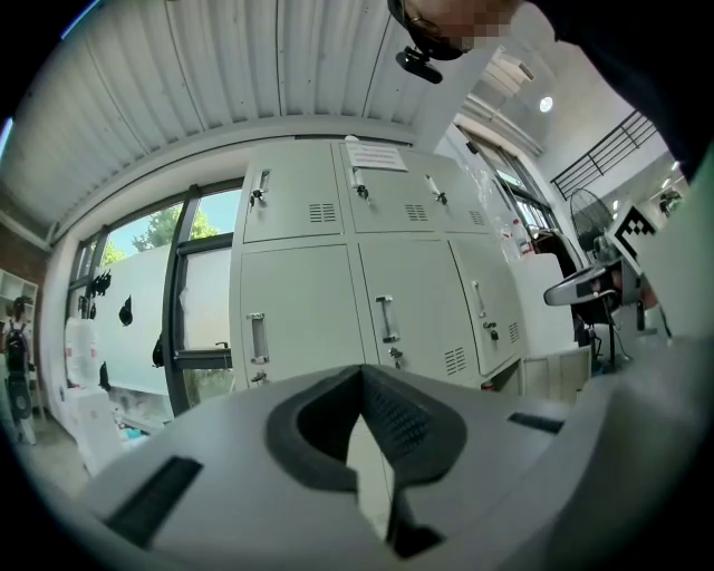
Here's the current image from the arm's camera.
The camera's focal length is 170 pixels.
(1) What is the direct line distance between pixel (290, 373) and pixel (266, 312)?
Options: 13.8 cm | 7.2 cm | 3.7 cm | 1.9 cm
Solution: 13.8 cm
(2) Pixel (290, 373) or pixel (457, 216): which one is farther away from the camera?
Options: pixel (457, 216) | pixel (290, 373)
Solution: pixel (457, 216)
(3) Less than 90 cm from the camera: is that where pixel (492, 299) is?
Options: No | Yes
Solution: Yes
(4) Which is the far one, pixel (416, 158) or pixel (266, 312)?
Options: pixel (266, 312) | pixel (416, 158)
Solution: pixel (416, 158)
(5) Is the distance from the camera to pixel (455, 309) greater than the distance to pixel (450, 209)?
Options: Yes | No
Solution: No
